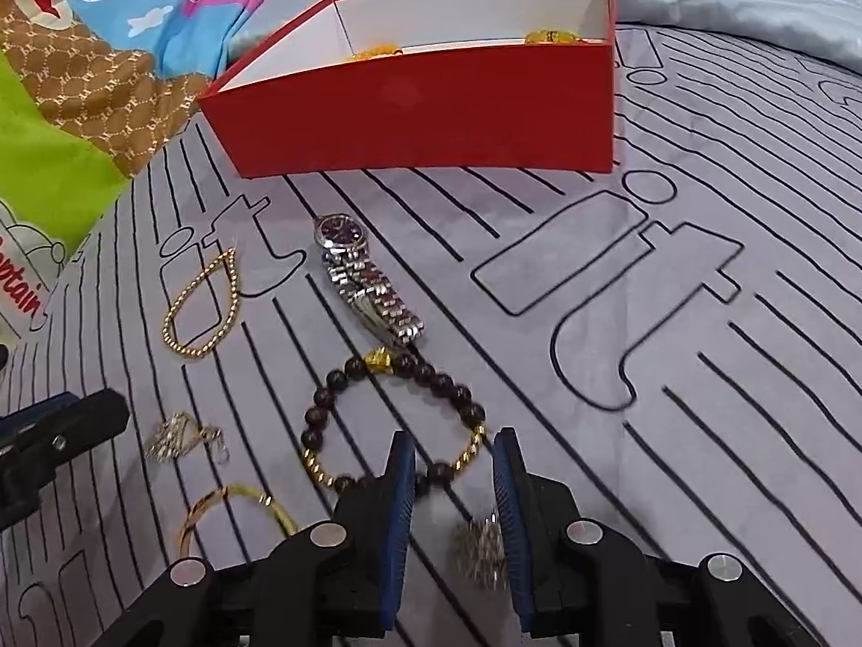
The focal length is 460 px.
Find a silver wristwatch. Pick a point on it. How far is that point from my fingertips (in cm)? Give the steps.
Where the fingertips would meet: at (455, 460), depth ≈ 12.9 cm
Silver wristwatch: at (359, 280), depth ≈ 18.8 cm
Forward = object depth − fingertip depth = 18.8 − 12.9 = 5.9 cm
Right of the fingertips ≈ -3.9 cm
Down from the fingertips ≈ -5.8 cm
Distance = √(forward² + right² + down²) = √(5.9² + (-3.9)² + (-5.8)²) = 9.1 cm
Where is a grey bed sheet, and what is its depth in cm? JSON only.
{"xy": [762, 340], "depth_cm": 13.9}
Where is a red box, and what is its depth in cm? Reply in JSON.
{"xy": [468, 94], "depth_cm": 18.4}
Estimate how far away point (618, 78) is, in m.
0.250
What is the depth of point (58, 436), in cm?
11.4
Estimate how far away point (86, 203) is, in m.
0.314
